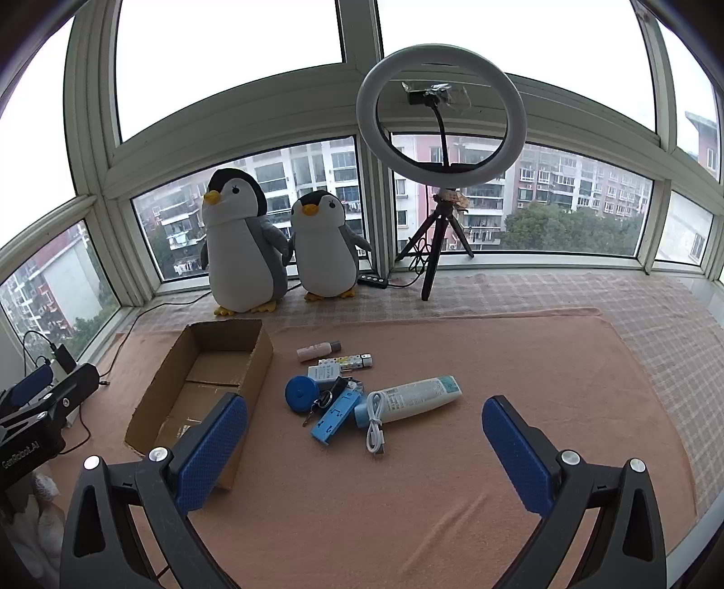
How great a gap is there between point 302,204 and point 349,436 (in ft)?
1.29

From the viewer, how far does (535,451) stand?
0.218ft

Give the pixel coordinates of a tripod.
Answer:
[441, 118]

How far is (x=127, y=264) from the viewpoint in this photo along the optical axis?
584 millimetres

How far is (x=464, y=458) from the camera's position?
284 millimetres

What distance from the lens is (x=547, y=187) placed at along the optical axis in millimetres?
525

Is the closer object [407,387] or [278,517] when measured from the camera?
[278,517]

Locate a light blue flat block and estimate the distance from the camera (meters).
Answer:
(337, 415), 0.327 meters

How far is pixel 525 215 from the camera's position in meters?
0.58

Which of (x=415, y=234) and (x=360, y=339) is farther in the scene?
(x=415, y=234)

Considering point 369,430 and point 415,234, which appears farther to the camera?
point 415,234

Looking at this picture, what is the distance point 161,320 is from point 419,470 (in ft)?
2.22

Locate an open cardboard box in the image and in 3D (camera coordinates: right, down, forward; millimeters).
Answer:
[258,363], at (-155, 72, 389)

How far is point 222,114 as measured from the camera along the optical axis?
0.38m

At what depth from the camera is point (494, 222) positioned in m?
0.60

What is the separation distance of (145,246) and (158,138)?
344 mm

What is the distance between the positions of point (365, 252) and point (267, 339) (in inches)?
12.85

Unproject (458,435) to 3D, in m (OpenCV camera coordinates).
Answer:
(0.118, 0.149, 0.310)

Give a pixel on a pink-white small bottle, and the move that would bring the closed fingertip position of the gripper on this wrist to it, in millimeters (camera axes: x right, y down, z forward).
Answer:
(319, 350), offset (-70, 20, 305)

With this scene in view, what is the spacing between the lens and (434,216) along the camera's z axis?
0.50 m

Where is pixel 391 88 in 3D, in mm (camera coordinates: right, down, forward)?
(48, -388, 361)

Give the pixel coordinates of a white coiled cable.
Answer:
[376,424]

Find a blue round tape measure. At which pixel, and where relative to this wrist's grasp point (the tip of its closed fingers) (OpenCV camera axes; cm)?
[301, 392], offset (-8.5, 6.8, 23.0)
